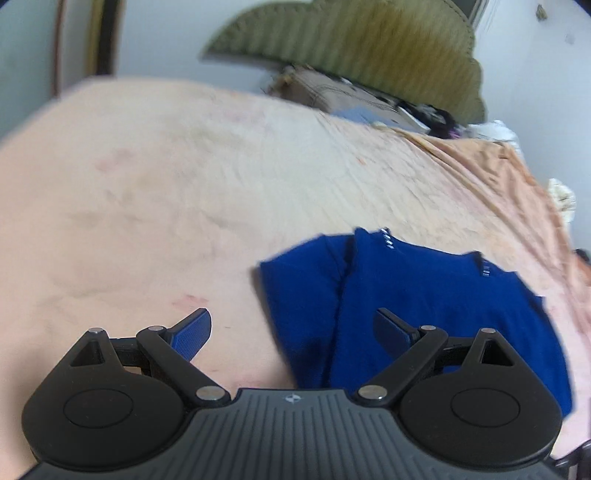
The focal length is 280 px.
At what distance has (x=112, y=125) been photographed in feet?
0.97

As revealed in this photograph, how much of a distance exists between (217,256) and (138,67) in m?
1.23

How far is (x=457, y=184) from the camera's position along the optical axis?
1.752 feet

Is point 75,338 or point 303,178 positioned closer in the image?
point 75,338

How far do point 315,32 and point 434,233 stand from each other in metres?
1.17

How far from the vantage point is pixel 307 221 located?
0.920 feet

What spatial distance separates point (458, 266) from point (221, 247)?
29.5 centimetres

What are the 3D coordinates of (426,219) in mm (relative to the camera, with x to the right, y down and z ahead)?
(202, -36, 373)

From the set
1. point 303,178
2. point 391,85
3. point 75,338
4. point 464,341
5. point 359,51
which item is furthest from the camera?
point 391,85

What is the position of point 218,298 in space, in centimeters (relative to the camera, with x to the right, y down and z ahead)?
(-5.0, 3.9, 19.0)

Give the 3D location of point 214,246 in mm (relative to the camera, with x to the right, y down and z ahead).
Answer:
(-61, 2, 220)

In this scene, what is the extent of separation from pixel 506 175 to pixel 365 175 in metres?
0.59

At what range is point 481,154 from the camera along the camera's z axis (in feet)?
2.22

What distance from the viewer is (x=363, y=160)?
43.7 cm

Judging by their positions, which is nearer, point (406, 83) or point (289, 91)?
point (289, 91)

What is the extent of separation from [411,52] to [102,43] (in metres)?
1.50

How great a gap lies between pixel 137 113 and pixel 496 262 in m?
0.61

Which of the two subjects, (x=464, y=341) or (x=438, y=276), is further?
(x=438, y=276)

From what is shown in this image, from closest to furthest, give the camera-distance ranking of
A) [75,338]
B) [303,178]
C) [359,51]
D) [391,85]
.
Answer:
[75,338], [303,178], [359,51], [391,85]

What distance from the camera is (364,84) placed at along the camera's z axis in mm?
1297

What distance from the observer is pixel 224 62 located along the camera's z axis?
104.3cm

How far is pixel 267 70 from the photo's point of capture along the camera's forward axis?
113.3 cm

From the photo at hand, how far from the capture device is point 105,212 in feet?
0.67
